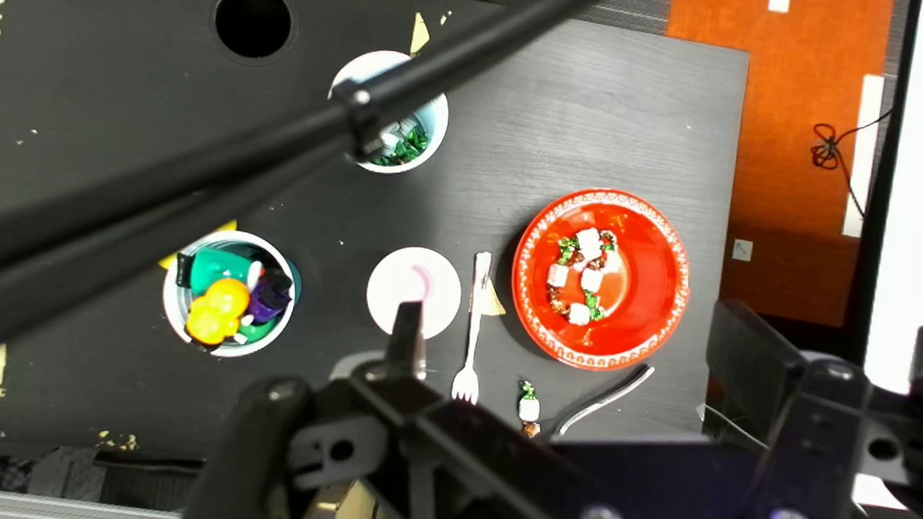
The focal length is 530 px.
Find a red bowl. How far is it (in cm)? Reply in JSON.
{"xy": [660, 318], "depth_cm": 53.0}
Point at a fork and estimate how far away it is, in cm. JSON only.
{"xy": [472, 327], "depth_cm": 54.9}
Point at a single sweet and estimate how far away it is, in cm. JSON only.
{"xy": [530, 410], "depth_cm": 55.6}
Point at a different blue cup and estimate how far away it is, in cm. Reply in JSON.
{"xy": [171, 306], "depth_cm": 40.6}
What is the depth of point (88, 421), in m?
0.516
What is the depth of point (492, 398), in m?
0.558
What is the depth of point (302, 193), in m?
0.531
